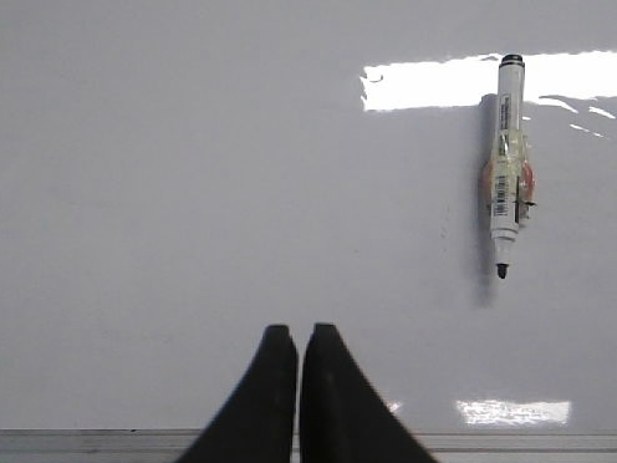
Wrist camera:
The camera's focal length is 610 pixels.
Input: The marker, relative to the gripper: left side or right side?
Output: Right
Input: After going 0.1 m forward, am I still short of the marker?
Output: Yes
